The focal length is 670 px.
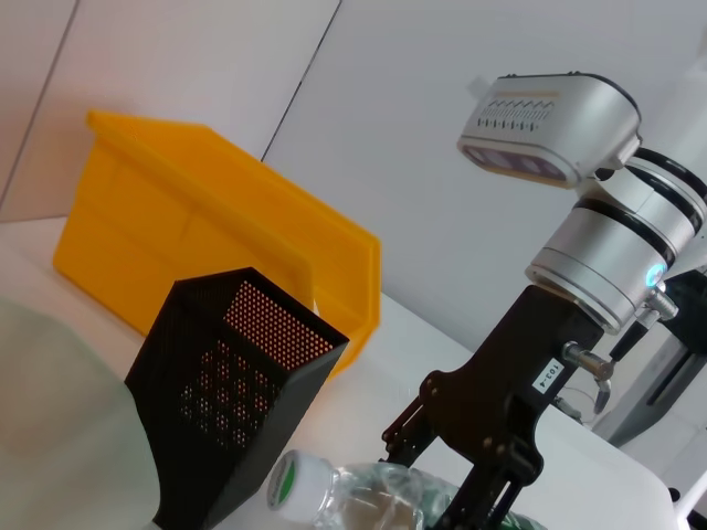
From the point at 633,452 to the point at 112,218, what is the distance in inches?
72.93

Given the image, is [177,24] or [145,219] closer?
[145,219]

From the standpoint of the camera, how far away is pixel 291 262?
407mm

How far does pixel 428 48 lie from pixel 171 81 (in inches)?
12.79

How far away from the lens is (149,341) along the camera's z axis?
1.043ft

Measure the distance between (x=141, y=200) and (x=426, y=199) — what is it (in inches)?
17.42

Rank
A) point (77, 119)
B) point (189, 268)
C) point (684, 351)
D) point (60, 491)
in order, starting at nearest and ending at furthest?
point (60, 491) < point (189, 268) < point (77, 119) < point (684, 351)

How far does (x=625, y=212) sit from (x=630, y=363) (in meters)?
1.968

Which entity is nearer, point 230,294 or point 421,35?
point 230,294

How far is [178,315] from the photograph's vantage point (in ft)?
1.025

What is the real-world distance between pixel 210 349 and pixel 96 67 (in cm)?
29.4

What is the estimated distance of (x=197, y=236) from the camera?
16.99 inches

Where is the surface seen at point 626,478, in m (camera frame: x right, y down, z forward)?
(0.285, 0.215, 0.691)

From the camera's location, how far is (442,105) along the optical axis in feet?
2.593

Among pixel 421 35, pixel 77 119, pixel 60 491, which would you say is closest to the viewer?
pixel 60 491

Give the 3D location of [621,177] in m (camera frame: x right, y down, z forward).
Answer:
(0.134, -0.044, 0.330)

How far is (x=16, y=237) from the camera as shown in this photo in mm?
502

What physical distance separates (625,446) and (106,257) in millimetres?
1847

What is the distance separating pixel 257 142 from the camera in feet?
2.695

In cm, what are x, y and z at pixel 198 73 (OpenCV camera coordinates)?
(-13.6, -17.8, 62.1)

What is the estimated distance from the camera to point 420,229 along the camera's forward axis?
2.710ft

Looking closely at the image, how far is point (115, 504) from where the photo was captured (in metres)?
0.268

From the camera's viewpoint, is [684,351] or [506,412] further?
[684,351]
